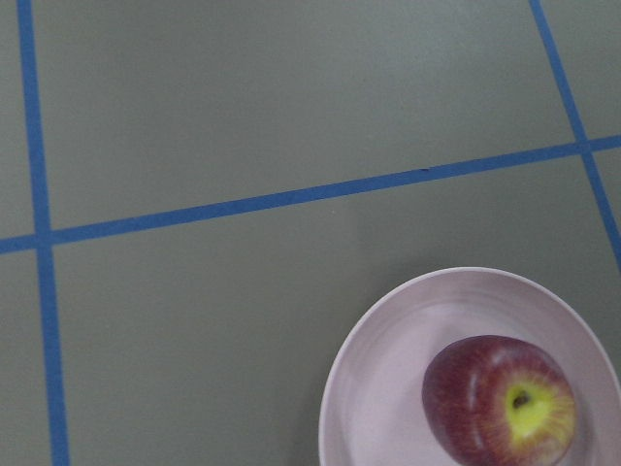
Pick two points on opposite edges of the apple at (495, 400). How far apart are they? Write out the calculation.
Real size ~ 8.1 cm
Endpoints: (422, 400), (574, 400)
Apparent size = 574 - 422 = 152 px
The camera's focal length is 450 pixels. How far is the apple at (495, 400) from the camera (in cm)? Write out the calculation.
Distance from the camera = focal length * real size / apparent size = 450 * 8.1 / 152 = 24.0 cm
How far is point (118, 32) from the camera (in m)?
0.331
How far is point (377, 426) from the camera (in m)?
0.289
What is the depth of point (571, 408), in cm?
24.2
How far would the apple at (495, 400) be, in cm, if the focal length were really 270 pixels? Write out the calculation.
Distance from the camera = focal length * real size / apparent size = 270 * 8.1 / 152 = 14.4 cm
